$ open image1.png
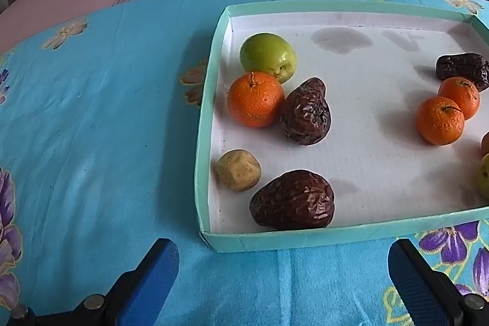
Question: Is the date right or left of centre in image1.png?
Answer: Right

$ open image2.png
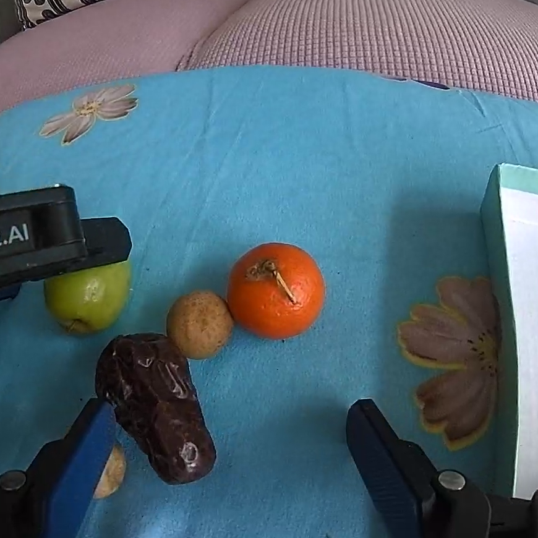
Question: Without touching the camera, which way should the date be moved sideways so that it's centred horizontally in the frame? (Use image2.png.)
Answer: Right

